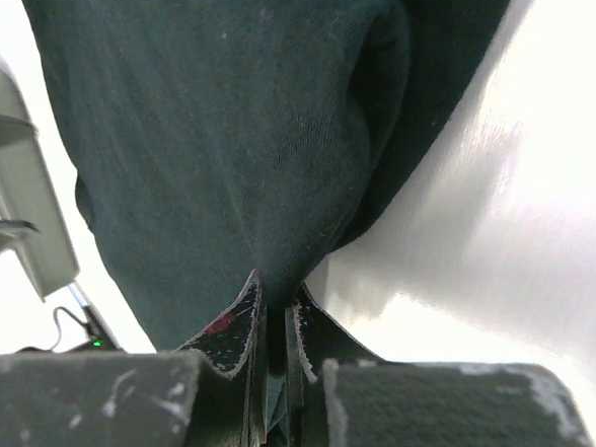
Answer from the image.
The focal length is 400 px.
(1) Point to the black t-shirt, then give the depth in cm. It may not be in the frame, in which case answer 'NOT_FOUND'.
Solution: [239, 149], 12.8 cm
